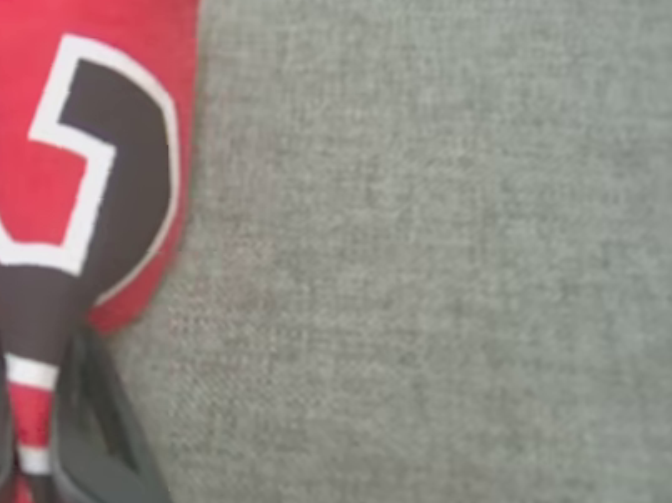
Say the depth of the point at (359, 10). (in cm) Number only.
14.0

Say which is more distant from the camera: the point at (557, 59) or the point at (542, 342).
point at (557, 59)

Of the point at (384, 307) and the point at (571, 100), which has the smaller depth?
point at (384, 307)

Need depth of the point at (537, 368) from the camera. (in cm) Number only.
10.6

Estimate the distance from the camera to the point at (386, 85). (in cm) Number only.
13.1

